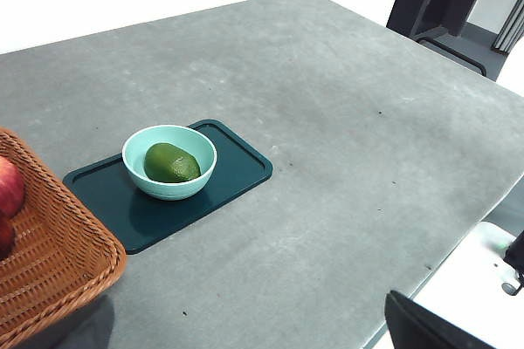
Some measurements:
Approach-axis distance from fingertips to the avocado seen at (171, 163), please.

0.402 metres

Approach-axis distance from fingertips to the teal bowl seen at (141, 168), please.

0.417 metres

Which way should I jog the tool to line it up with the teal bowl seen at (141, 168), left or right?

left

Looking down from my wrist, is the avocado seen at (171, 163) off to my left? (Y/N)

Y

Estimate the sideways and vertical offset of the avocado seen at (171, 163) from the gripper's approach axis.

0.105 metres left; 0.055 metres down

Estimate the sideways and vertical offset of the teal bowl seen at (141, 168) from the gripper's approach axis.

0.150 metres left; 0.066 metres down

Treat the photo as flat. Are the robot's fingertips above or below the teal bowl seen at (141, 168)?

below

